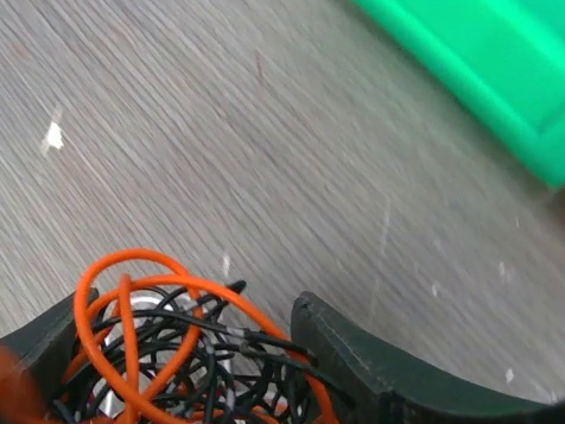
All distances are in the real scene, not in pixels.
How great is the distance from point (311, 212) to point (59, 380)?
0.117m

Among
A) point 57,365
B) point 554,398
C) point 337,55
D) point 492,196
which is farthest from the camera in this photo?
point 337,55

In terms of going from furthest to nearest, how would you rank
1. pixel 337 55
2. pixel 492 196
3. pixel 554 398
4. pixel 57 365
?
pixel 337 55, pixel 492 196, pixel 554 398, pixel 57 365

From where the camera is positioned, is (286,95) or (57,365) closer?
(57,365)

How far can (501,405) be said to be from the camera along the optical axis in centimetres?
6.9

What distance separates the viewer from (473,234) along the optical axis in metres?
0.188

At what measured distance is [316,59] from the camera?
21.4 centimetres

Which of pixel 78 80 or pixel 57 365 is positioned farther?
pixel 78 80

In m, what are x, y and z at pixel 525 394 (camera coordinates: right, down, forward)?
(0.076, 0.058, 0.172)

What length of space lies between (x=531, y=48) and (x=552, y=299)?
80mm

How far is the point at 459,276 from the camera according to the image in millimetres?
184

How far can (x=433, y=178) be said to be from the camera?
195 mm

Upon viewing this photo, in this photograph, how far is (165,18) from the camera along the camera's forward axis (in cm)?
22.8

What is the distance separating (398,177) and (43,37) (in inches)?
6.85

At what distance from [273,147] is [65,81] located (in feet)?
0.336

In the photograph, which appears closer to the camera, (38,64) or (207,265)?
(207,265)

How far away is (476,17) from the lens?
16.5cm

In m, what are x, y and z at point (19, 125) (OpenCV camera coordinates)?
(-0.120, -0.040, 0.221)

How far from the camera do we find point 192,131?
0.211 metres

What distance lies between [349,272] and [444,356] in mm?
41

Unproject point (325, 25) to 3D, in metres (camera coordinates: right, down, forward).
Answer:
(0.017, -0.076, 0.218)

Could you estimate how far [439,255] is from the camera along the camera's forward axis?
187mm

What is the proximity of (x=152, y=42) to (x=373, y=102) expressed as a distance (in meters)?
0.099
